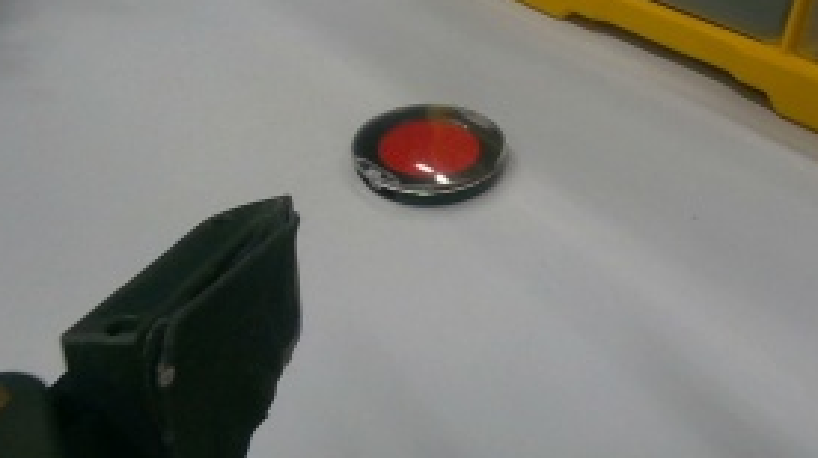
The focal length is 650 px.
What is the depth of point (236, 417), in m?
0.07
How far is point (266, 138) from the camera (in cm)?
27.2
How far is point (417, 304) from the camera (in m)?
0.20
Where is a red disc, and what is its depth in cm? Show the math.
Pixel: (429, 147)
Opposite edges: (379, 148), (480, 148)
Apparent size = 480 - 379 = 101 px
Physical size ≈ 4.0 cm
Depth = focal length * physical size / apparent size = 650 * 4.0 / 101 = 25.7 cm
